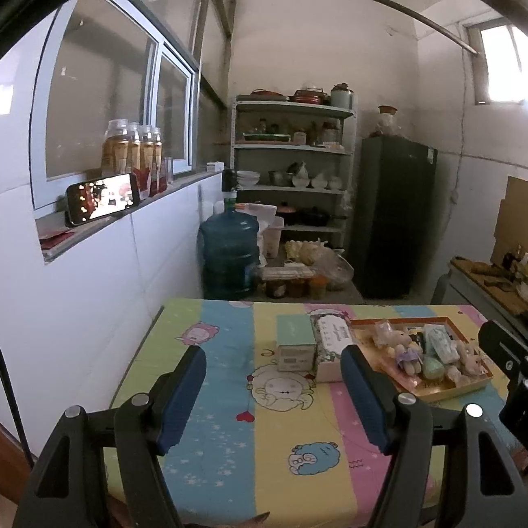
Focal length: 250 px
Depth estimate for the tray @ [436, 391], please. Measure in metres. Along the camera's viewing axis, the tray @ [436, 391] is 0.369 metres out.
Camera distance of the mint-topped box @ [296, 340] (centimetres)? From the viewpoint of this photo, the mint-topped box @ [296, 340] is 41.6 centimetres away.
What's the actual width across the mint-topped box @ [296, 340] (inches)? For the mint-topped box @ [296, 340], the width is 2.6 inches.
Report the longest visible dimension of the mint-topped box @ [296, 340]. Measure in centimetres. Judging from the image, the mint-topped box @ [296, 340] is about 10.6 centimetres long.
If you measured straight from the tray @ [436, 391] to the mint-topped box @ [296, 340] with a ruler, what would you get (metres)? Going straight from the tray @ [436, 391] to the mint-topped box @ [296, 340] covers 0.293 metres.
